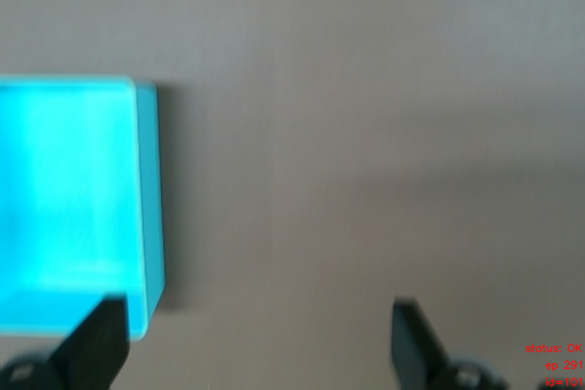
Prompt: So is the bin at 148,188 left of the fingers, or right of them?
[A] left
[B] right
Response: A

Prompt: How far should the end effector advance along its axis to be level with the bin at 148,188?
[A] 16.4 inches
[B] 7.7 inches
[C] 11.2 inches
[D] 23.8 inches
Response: A

